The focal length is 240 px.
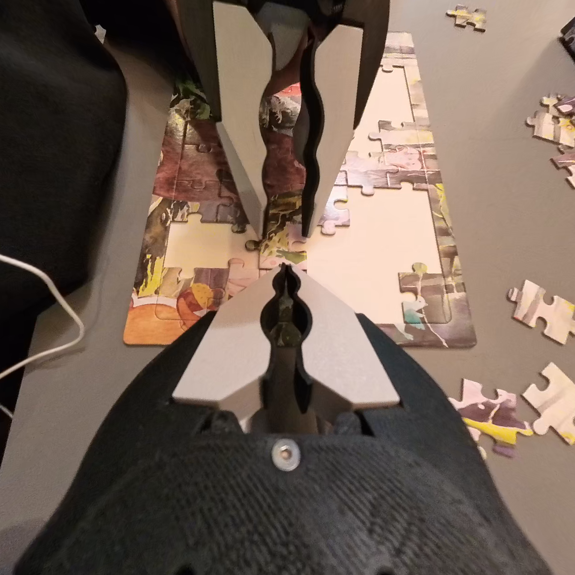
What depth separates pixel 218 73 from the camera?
0.354ft

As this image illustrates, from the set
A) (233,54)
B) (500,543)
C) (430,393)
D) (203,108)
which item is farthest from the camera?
(203,108)

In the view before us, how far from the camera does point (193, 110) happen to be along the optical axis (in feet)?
0.65

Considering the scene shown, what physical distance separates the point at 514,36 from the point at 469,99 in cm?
11.6

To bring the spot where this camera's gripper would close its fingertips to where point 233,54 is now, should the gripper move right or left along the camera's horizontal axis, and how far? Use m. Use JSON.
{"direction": "left", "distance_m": 0.024}

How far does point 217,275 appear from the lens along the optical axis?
15.8 cm

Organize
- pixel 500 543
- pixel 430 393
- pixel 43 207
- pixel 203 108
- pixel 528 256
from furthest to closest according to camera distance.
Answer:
pixel 203 108 → pixel 528 256 → pixel 43 207 → pixel 430 393 → pixel 500 543

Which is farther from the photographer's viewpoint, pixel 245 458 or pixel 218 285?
pixel 218 285

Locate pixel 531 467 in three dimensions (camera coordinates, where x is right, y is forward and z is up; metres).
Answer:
(0.135, 0.133, -0.100)

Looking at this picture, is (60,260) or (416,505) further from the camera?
(60,260)

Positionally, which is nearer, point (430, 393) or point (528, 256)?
point (430, 393)

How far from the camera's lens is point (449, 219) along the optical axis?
179 mm

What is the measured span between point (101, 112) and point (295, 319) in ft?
0.65

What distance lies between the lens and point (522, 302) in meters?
0.16

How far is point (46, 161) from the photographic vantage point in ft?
0.45

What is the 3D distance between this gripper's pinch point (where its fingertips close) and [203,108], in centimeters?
15.6

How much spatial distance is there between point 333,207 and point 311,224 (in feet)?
0.11

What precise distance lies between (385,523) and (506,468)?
0.15 metres

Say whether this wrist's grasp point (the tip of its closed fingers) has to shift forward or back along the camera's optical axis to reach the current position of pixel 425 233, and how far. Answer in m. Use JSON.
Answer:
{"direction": "forward", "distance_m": 0.022}

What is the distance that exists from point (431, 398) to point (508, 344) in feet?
0.45

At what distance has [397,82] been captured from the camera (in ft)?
0.72

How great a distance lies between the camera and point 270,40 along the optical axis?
0.12 meters

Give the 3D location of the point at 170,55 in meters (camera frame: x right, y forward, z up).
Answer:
(-0.104, 0.214, 0.207)

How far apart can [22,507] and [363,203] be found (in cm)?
26.0

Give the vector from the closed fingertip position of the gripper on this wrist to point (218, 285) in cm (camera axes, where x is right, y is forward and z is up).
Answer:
(-4.5, 0.3, -1.3)

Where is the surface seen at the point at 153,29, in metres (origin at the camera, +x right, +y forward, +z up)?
(-0.118, 0.213, 0.227)

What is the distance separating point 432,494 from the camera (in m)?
0.04
